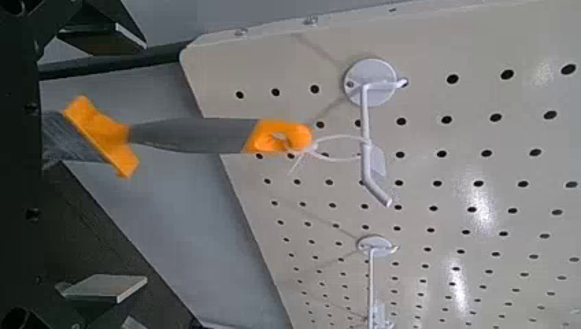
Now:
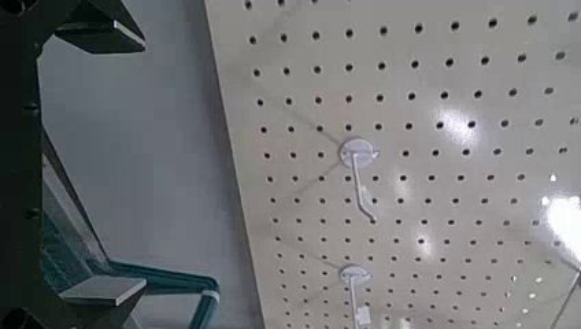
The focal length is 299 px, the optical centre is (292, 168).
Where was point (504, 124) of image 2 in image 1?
[544, 236]
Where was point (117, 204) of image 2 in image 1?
[161, 248]
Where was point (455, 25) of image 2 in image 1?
[487, 151]
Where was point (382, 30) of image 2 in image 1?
[399, 153]
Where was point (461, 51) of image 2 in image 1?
[493, 175]
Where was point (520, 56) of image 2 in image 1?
[569, 183]
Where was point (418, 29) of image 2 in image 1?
[441, 153]
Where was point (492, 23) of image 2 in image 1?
[535, 151]
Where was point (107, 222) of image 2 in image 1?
[156, 258]
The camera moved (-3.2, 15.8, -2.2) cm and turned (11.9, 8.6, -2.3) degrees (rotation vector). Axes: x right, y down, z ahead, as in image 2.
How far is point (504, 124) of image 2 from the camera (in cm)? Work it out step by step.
In image 1: (544, 236)
Lens distortion: small
Without the rotation = (544, 236) rotated by (-11.9, -8.6, 2.3) degrees = (486, 303)
Parallax in y = 303 - 124 = 179 px
Pixels from centre = 303 - 168 = 135 px
Depth = (focal length × move down - pixels from centre × move ahead) / parallax = (299 × 15.8 - 135 × (-2.2)) / 179 = (4724.2 - (-297)) / 179 = 5021.2 / 179 = 28.1 cm
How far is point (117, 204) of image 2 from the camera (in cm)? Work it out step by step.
In image 1: (161, 248)
Lens distortion: small
Without the rotation = (161, 248) rotated by (-11.9, -8.6, 2.3) degrees = (83, 323)
Parallax in y = 323 - 204 = 119 px
Pixels from centre = 323 - 168 = 155 px
Depth = (focal length × move down - pixels from centre × move ahead) / parallax = (299 × 15.8 - 155 × (-2.2)) / 119 = (4724.2 - (-341)) / 119 = 5065.2 / 119 = 42.6 cm
